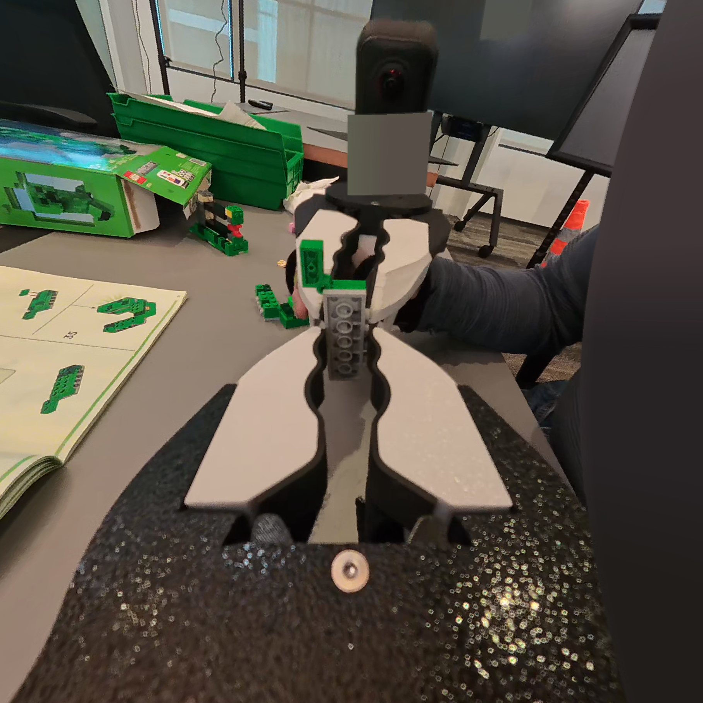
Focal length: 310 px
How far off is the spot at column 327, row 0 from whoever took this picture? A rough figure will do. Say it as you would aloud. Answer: Three hundred seven centimetres.
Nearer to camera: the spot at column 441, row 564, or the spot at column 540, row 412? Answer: The spot at column 441, row 564.
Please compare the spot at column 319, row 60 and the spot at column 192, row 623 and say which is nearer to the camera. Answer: The spot at column 192, row 623.
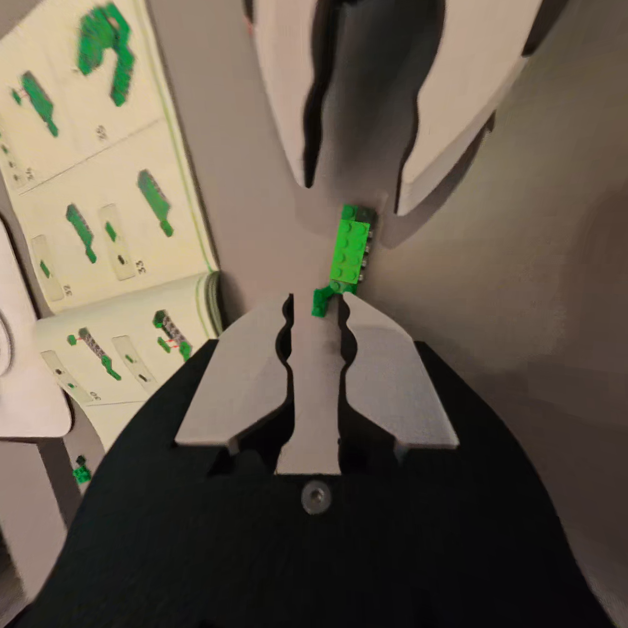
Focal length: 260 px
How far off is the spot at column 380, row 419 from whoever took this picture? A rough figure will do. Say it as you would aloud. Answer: Seven centimetres.
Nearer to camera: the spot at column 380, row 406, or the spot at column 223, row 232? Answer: The spot at column 380, row 406.
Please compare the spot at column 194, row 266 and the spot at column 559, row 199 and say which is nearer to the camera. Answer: The spot at column 559, row 199.
